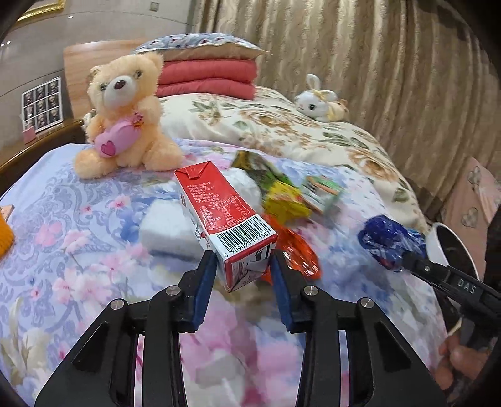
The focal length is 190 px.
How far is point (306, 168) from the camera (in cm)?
37.5
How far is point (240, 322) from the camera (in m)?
0.138
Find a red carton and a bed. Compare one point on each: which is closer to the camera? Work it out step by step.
Red carton: at (224, 219), depth ≈ 10.7 cm
Bed: at (78, 250), depth ≈ 15.7 cm
Comparison: 10.7 < 15.7
Closer: red carton
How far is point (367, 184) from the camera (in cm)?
37.1
